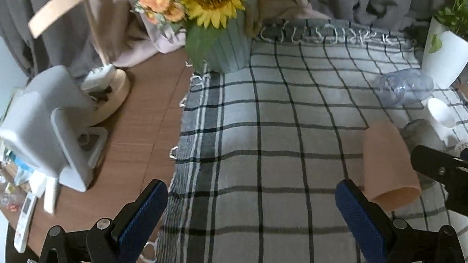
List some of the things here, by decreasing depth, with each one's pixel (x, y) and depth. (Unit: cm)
clear plastic bottle: [409, 86], 28.9 cm
orange cup: [391, 181], 17.5 cm

